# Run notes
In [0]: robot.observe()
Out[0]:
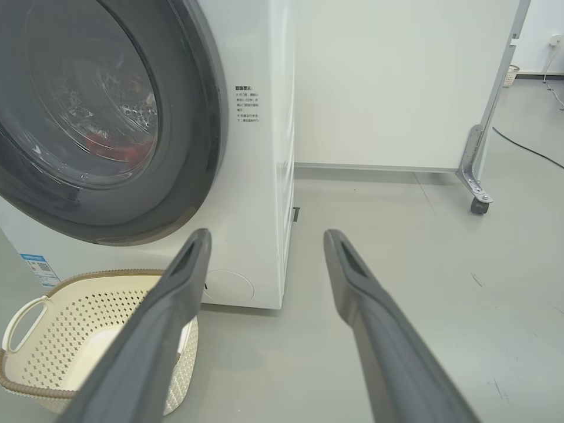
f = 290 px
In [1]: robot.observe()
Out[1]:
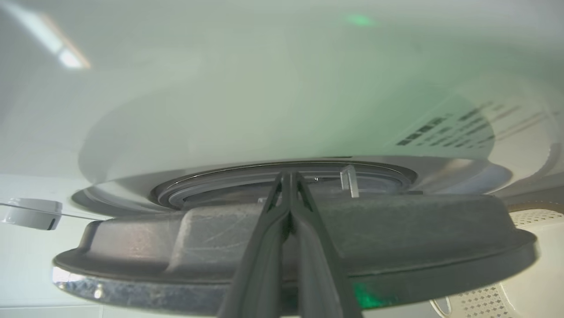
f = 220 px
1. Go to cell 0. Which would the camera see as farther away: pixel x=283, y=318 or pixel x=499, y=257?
I'd go with pixel x=499, y=257.
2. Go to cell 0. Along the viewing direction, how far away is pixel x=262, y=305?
Roughly 587 mm.
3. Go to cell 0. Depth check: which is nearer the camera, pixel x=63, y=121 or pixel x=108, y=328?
Pixel x=63, y=121 is closer to the camera.
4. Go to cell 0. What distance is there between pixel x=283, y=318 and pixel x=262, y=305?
My estimate is 58 mm.
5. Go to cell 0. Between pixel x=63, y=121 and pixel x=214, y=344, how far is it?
Estimated: 493 mm.
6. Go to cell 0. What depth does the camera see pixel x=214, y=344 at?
Estimated at 550 mm.
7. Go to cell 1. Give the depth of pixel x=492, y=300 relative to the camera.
Maybe 371 mm.
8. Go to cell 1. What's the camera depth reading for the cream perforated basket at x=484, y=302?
Looks like 371 mm.
